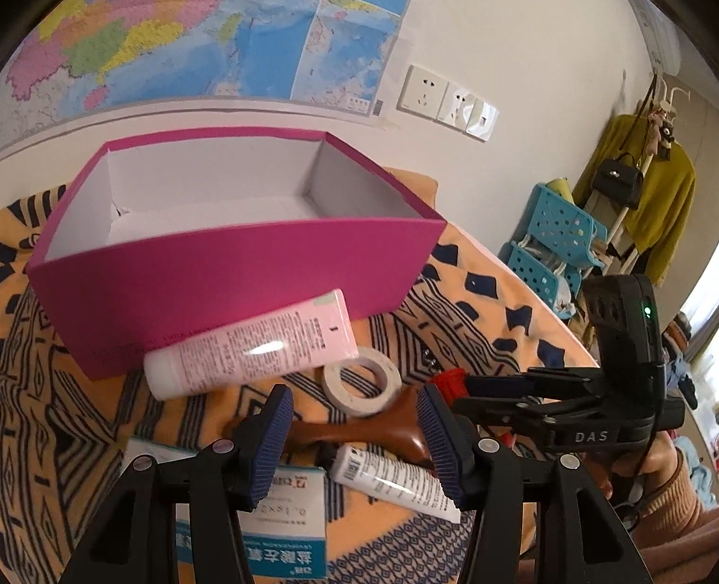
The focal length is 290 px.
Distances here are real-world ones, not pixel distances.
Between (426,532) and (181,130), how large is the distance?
0.436 meters

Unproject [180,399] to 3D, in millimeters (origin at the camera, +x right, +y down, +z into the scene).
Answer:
(-120, 69, 156)

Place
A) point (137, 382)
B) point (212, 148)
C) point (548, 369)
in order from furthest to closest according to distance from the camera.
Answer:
point (212, 148) → point (548, 369) → point (137, 382)

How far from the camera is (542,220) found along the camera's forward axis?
29.43 inches

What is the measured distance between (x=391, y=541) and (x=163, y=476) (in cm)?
13.8

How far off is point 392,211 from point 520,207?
70.3 centimetres

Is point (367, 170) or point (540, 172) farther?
point (540, 172)

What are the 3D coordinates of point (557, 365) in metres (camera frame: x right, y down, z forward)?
(0.250, 0.087, 0.292)

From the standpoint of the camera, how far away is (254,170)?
34.2 cm

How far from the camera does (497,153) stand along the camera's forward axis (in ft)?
1.896

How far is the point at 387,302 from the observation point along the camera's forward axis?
269mm

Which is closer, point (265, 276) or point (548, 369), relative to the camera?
point (265, 276)

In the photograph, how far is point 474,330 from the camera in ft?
0.987

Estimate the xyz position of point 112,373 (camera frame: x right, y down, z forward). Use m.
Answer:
(-0.176, 0.053, 0.143)

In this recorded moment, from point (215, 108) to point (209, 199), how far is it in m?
0.129

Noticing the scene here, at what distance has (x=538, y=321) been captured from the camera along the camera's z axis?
0.349 metres

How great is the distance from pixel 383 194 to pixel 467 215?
47.8cm

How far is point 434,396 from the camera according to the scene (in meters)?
0.101

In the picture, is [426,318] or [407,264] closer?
[407,264]

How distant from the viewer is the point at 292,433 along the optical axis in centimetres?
15.5

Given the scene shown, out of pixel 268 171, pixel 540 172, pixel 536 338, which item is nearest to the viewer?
pixel 536 338

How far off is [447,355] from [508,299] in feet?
0.610

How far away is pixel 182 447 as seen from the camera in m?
0.132
